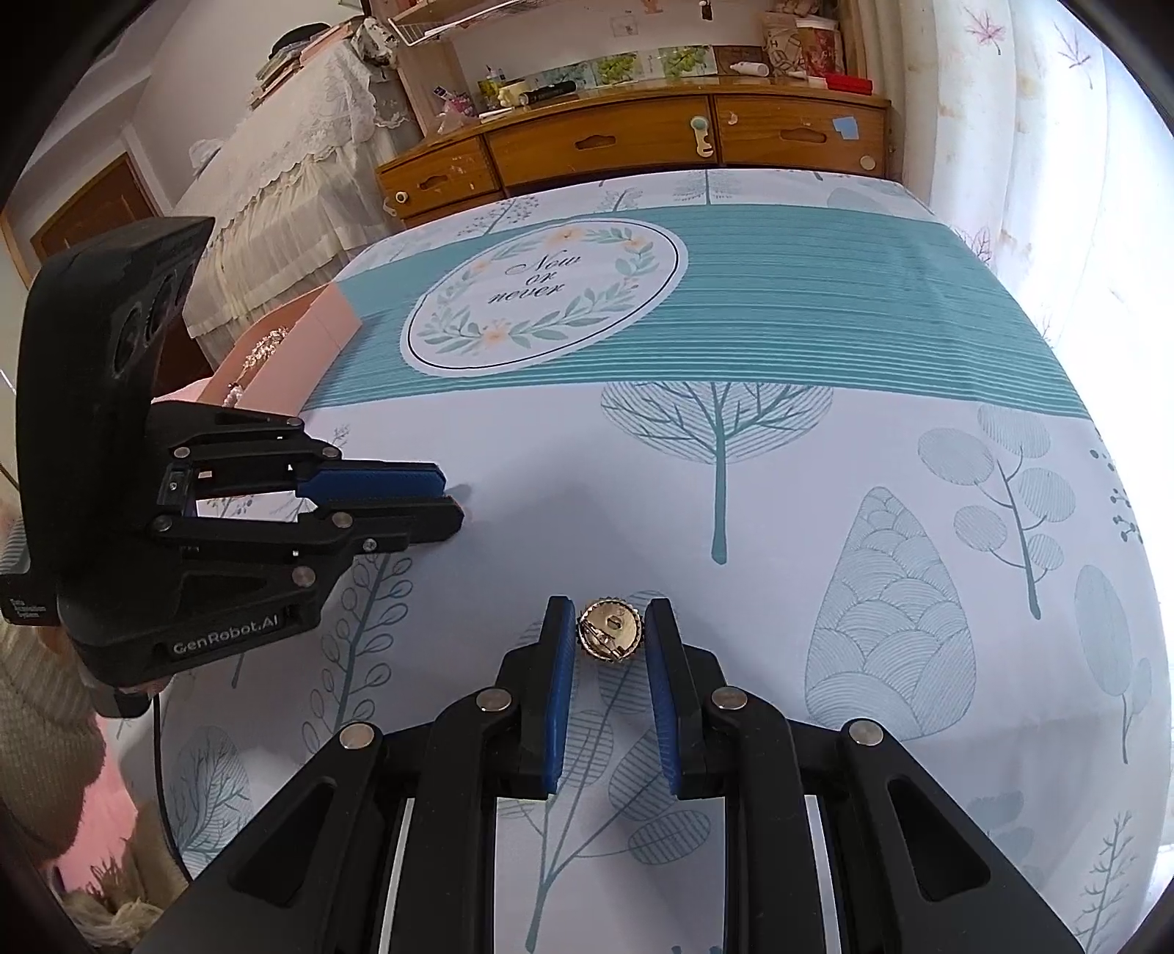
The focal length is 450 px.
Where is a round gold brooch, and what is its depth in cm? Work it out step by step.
Location: (610, 632)
Opposite edges: (610, 599), (610, 662)
Apparent span = 662 - 599 = 63 px
Real span ~ 1.9 cm
Depth = focal length * real span / apparent span = 450 * 1.9 / 63 = 13.6 cm
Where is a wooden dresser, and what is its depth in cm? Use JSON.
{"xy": [624, 147], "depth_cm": 71.6}
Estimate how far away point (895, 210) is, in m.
0.273
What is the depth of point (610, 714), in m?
0.124
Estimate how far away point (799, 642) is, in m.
0.123
